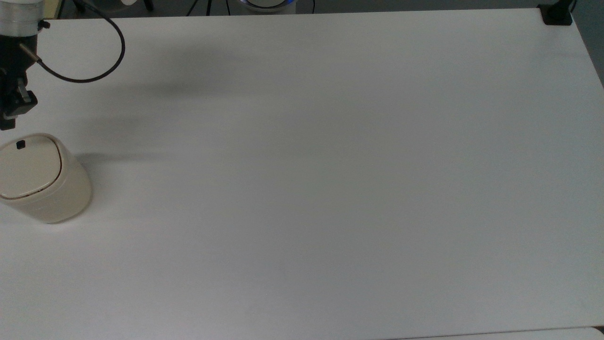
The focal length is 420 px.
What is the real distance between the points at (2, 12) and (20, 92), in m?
0.120
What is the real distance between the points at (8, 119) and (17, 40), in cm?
13.9
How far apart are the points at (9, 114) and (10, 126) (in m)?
0.046
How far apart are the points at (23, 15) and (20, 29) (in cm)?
2.0
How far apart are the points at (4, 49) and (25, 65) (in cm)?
3.6
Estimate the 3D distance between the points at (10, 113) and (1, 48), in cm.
10.5
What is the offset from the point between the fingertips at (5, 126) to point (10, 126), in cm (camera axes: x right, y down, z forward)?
1.4, 0.0, -1.0
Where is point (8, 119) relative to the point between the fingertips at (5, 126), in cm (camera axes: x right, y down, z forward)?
1.9, -0.9, -2.1
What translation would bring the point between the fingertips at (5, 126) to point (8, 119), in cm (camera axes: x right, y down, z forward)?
1.9, -1.0, -2.1
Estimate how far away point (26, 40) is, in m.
0.591
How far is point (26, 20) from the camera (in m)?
0.564
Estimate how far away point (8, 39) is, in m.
0.584
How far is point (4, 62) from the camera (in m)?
0.587
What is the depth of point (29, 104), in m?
0.624
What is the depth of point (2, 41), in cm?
56.8
